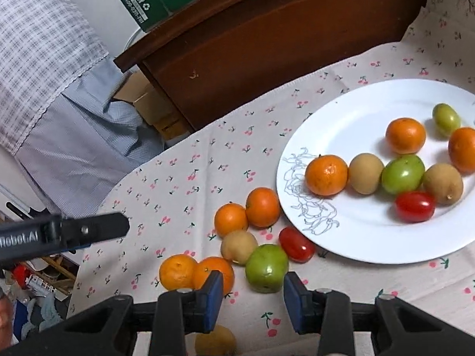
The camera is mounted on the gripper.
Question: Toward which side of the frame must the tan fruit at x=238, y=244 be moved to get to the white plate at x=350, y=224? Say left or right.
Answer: Right.

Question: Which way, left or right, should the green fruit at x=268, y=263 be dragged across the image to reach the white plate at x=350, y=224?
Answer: Right.

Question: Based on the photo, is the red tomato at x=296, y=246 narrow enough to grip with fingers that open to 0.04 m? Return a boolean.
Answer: True

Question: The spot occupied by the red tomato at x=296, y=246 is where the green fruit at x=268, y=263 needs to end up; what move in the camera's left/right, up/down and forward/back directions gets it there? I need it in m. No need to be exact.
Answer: Right by 0.02 m, then up by 0.01 m, then forward by 0.01 m.

